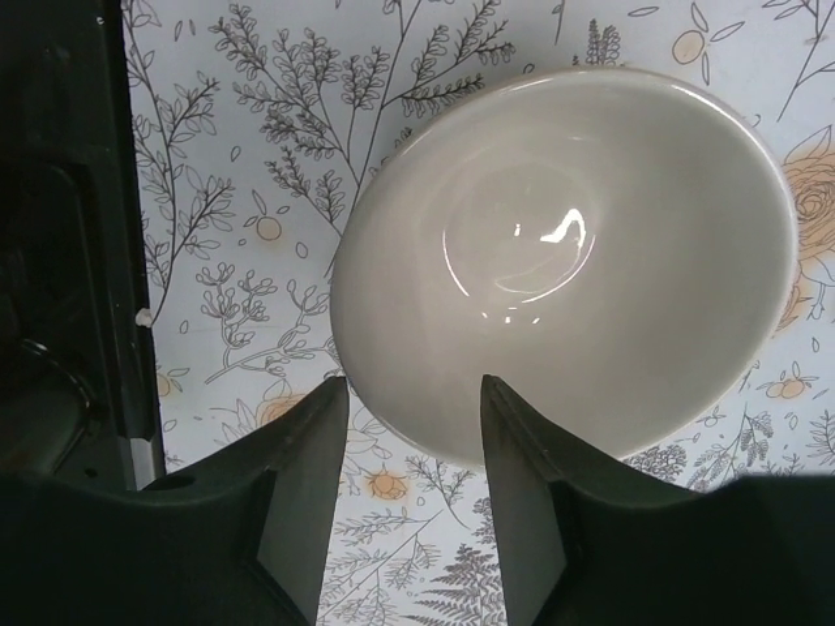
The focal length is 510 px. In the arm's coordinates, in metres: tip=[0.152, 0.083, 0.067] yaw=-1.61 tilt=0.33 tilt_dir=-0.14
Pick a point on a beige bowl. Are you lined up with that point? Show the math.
Beige bowl: at (581, 238)
Where the gripper would land: (412, 367)
Offset right in the image ≈ 0.059 m
Offset up in the image ≈ 0.026 m
Image right, in the arm's axes = (cos(yaw), sin(yaw)) = (cos(-1.61), sin(-1.61)) = (-0.039, -0.999)
Image up, in the arm's axes = (-sin(yaw), cos(yaw)) = (0.999, -0.039)
Move = offset right * image right + offset up * image up = 0.059 * (-0.039, -0.999) + 0.026 * (0.999, -0.039) = (0.024, -0.060) m
Goal = tip + move = (0.152, 0.083) + (0.024, -0.060) = (0.176, 0.023) m
Distance to move = sqrt(0.024^2 + (-0.060)^2) = 0.065 m
Lined up (within 0.02 m)? 0.065 >= 0.02, so no
